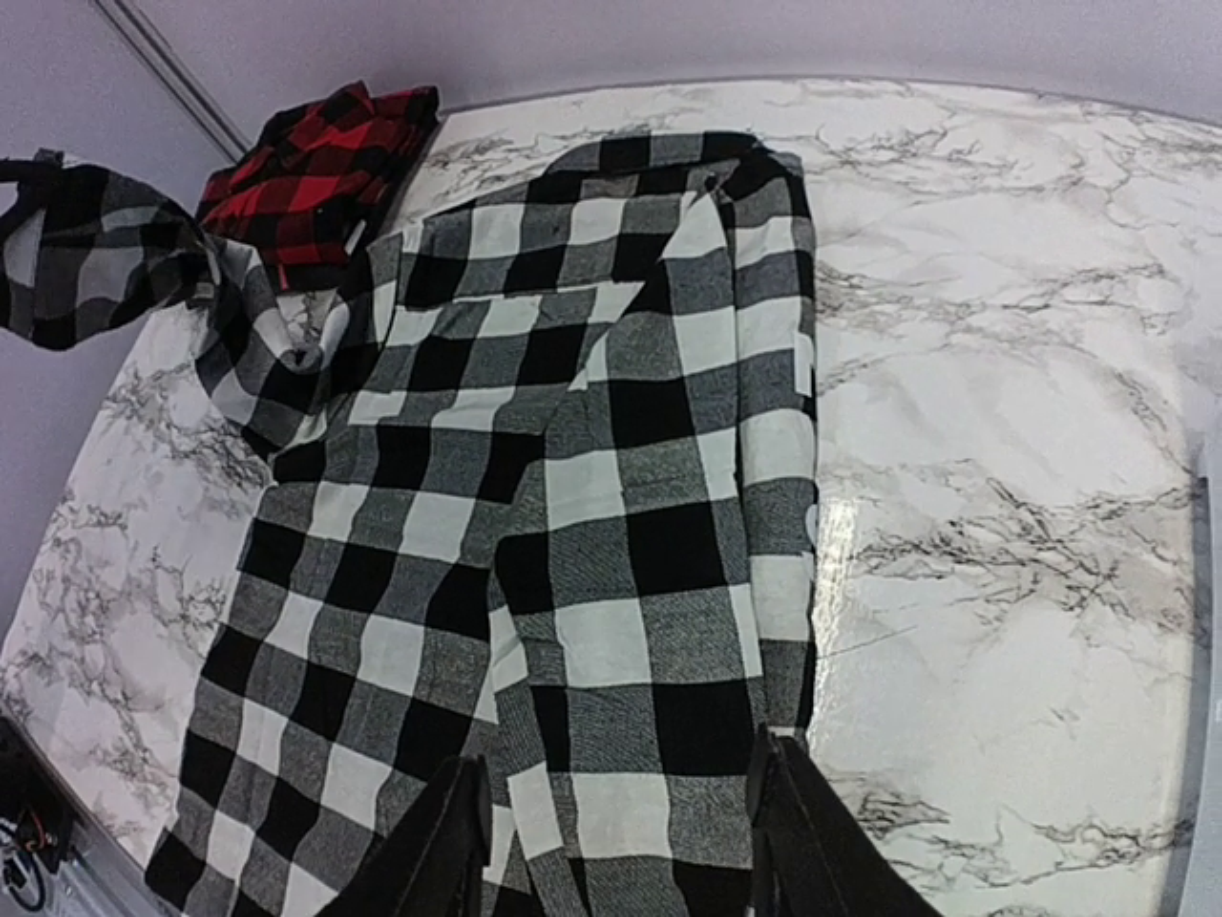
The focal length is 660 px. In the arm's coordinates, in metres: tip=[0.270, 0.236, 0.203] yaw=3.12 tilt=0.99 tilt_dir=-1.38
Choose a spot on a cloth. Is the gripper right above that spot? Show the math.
Cloth: at (527, 554)
Spot straight below the gripper: (736, 781)
Error right in the image ~ -0.088 m
Error up in the image ~ 0.109 m
Image right, in the arm's axes = (cos(yaw), sin(yaw)) = (cos(3.12), sin(3.12)) = (-1.000, 0.022)
Image up, in the arm's axes = (-sin(yaw), cos(yaw)) = (-0.022, -1.000)
Move = error right * image right + error up * image up = -0.088 * (-1.000, 0.022) + 0.109 * (-0.022, -1.000) = (0.086, -0.111) m
Goal = tip + move = (0.270, 0.236) + (0.086, -0.111) = (0.356, 0.125) m
Distance to move = sqrt(0.086**2 + (-0.111)**2) = 0.140 m
Lined up (within 0.02 m)? 0.140 >= 0.02, so no
